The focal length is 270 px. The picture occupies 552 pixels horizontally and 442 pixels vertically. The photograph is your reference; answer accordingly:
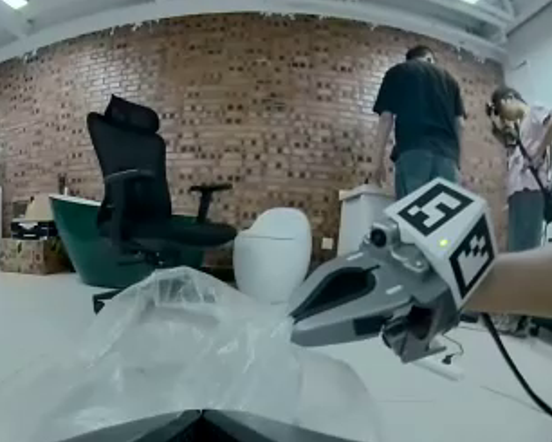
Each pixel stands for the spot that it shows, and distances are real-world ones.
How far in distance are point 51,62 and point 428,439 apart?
380.5 centimetres

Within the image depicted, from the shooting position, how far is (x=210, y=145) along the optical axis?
2247 mm

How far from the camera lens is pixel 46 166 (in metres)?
2.097

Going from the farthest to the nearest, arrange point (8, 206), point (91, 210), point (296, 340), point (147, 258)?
1. point (8, 206)
2. point (91, 210)
3. point (147, 258)
4. point (296, 340)

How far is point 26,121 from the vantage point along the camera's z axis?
6.845 ft

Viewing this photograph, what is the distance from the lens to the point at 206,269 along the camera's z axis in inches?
86.52

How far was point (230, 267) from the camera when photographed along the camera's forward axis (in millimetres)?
2216

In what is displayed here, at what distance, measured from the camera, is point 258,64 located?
230.5 cm

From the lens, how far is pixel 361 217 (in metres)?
1.895

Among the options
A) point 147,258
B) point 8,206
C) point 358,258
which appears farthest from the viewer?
point 8,206

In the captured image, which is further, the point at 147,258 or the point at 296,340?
the point at 147,258

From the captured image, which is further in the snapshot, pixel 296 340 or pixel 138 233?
pixel 138 233

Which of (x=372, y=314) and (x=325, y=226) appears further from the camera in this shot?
(x=325, y=226)

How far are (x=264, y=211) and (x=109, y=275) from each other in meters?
1.297

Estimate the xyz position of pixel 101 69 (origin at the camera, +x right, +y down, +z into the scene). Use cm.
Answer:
(-153.0, -153.9, 218.2)

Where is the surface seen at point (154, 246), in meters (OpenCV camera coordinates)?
(-0.484, 0.090, 1.018)

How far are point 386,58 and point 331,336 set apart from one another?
9.407 ft

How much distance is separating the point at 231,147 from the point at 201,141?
260 mm

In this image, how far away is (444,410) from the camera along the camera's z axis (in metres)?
0.639

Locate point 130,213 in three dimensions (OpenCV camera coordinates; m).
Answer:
(-0.575, -0.048, 1.002)

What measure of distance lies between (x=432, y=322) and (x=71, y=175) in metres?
2.819

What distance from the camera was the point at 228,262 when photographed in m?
2.216

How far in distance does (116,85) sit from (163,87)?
465 millimetres
